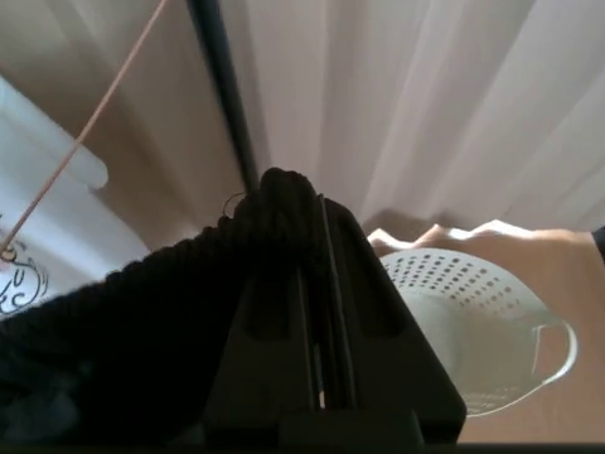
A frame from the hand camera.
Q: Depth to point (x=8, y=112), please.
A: 51.1 centimetres
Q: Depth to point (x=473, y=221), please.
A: 130.6 centimetres
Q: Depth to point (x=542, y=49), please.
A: 66.6 centimetres
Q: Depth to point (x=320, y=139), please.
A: 88.9 centimetres
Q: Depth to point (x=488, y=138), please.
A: 87.4 centimetres
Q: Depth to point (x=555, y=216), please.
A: 130.5 centimetres
